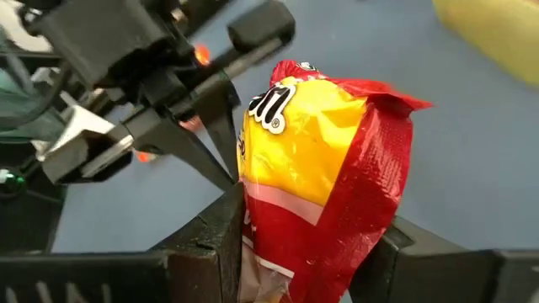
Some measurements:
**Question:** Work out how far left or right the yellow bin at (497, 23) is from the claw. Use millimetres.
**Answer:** Right by 113 mm

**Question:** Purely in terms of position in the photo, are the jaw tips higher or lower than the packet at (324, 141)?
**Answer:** Lower

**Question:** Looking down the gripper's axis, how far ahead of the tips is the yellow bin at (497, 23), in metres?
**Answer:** 0.066 m

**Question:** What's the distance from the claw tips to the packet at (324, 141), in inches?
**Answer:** 2.0 in

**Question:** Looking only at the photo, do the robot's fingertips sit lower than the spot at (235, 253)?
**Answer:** No

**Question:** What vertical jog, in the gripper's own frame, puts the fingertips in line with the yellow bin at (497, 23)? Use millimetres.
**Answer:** Up by 68 mm

